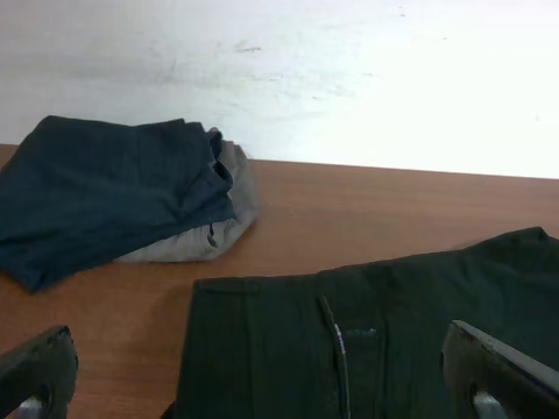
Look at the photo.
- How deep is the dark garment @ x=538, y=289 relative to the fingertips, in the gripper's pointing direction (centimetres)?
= 23.0
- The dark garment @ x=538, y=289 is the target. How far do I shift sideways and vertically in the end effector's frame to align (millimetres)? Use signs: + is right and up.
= [275, -162]
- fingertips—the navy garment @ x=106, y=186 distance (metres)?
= 0.351
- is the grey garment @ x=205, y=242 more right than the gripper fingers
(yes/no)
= no
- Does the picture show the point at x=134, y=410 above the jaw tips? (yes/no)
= no
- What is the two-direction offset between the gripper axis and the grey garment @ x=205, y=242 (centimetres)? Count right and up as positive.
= [-5.5, -11.8]
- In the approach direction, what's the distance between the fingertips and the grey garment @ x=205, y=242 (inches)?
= 9.7
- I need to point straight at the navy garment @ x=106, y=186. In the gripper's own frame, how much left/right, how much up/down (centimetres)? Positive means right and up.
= [-16.5, -8.1]
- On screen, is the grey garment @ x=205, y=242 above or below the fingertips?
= above
